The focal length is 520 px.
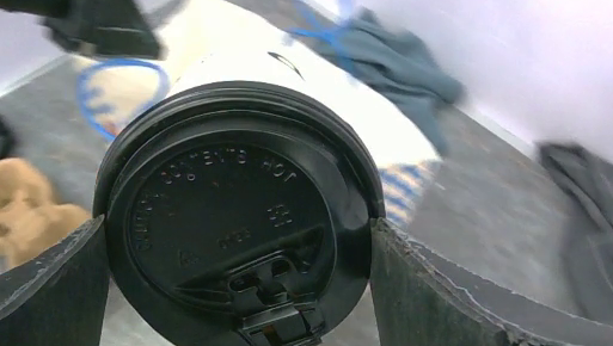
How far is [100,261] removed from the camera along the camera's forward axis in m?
0.126

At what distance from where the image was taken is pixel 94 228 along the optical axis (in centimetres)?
12.6

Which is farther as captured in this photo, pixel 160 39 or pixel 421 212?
pixel 421 212

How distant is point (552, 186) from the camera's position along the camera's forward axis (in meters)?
0.711

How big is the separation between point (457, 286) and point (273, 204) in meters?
0.058

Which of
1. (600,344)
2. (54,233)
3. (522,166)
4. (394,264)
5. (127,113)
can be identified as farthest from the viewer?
(522,166)

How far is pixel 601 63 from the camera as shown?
2.044ft

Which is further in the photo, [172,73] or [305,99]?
[172,73]

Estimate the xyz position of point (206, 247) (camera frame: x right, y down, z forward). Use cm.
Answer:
(-2.9, 2.1, 14.5)

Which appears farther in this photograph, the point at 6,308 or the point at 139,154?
the point at 139,154

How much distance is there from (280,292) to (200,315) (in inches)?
0.99

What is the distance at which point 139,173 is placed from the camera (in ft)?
0.431

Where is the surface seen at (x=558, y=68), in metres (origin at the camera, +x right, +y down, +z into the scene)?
(0.303, -0.127, 0.665)

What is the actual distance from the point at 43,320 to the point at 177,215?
0.054 m

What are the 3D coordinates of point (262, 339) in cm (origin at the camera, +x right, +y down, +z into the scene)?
(-1.4, 5.1, 15.6)

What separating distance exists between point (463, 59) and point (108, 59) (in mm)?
523

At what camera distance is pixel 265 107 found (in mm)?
136

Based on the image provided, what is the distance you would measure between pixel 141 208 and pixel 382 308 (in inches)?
2.70

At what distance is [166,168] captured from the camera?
134mm

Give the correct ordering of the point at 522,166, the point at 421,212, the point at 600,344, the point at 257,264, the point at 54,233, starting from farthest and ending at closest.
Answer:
the point at 522,166
the point at 421,212
the point at 54,233
the point at 257,264
the point at 600,344

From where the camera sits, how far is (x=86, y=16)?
368mm

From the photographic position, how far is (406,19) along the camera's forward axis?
2.615ft

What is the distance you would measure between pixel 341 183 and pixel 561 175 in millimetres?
647
